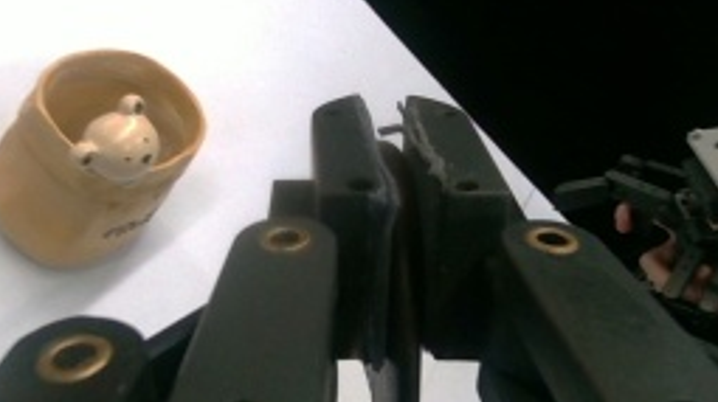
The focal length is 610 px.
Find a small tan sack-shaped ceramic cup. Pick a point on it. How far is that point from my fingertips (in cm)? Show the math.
Where the fingertips would meet: at (370, 181), depth ≈ 10.8 cm
Small tan sack-shaped ceramic cup: at (97, 147), depth ≈ 22.7 cm
Forward = object depth − fingertip depth = 22.7 − 10.8 = 11.9 cm
Right of the fingertips ≈ -9.6 cm
Down from the fingertips ≈ -1.8 cm
Straight-line distance = √(forward² + right² + down²) = √(11.9² + (-9.6)² + (-1.8)²) = 15.4 cm
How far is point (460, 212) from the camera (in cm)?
8.6
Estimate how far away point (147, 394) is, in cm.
6.4
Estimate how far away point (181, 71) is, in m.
0.418
